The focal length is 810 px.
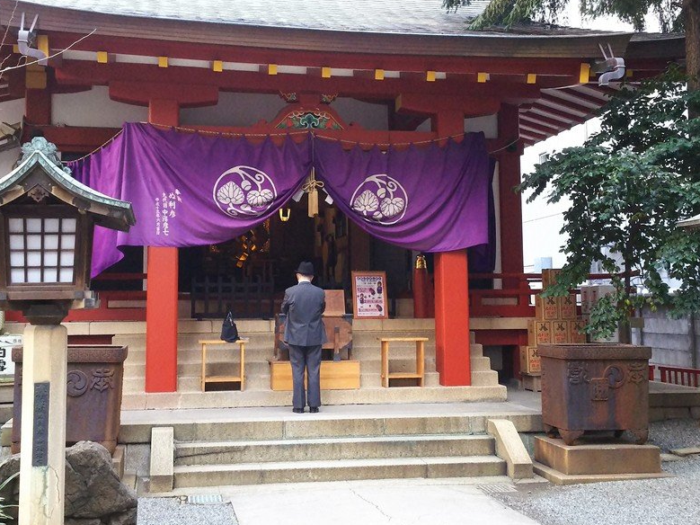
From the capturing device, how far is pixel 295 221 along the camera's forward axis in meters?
14.4

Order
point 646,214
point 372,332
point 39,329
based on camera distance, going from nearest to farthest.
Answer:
1. point 39,329
2. point 646,214
3. point 372,332

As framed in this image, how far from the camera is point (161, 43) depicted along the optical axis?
849 cm

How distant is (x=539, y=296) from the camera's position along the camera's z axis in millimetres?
10867

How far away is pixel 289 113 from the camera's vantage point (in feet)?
31.7

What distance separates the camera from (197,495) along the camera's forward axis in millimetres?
7009

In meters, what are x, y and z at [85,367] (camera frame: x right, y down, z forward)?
(-2.27, 0.89, 6.94)

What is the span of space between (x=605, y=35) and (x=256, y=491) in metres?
6.13

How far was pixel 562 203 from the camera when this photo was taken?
21.0 metres

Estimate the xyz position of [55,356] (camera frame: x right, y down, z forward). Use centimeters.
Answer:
(-175, 55, 478)

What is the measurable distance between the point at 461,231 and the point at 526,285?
1755 mm

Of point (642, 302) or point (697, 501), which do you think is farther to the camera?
point (642, 302)

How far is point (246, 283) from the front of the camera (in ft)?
36.0

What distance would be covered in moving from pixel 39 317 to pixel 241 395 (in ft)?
15.2

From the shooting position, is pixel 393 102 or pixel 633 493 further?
pixel 393 102

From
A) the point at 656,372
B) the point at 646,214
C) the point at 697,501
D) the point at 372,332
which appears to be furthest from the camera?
the point at 656,372

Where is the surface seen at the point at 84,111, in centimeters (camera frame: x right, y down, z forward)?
(-354, -202, 1053)

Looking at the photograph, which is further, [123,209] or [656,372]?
[656,372]

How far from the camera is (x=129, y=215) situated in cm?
501

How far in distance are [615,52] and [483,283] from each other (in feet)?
13.4

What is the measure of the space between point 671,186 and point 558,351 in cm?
197

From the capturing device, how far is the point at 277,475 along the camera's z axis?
7471mm

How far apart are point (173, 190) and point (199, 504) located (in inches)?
148
